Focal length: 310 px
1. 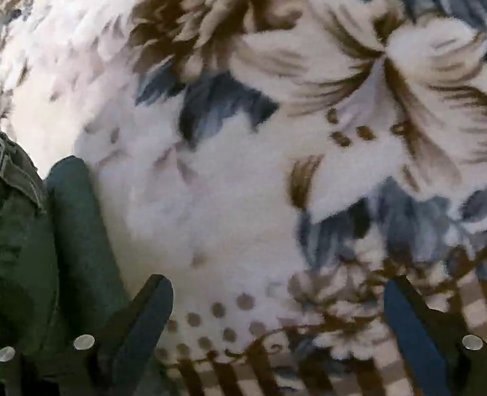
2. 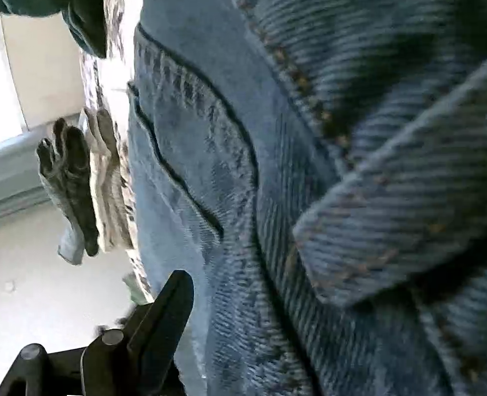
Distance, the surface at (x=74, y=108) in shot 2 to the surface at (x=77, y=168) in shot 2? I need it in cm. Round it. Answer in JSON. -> {"result_cm": 192}
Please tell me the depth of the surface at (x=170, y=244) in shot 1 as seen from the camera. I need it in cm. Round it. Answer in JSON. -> {"result_cm": 25}
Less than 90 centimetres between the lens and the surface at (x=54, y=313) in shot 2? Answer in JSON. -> {"result": false}
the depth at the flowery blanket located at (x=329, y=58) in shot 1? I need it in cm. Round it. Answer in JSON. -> {"result_cm": 20}
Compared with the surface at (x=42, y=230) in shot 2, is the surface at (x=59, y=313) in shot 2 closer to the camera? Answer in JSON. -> {"result": true}
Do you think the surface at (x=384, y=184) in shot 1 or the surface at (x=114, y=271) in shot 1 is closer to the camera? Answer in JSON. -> {"result": "surface at (x=384, y=184) in shot 1"}
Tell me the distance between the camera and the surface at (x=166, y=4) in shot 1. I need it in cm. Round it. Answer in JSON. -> {"result_cm": 25}
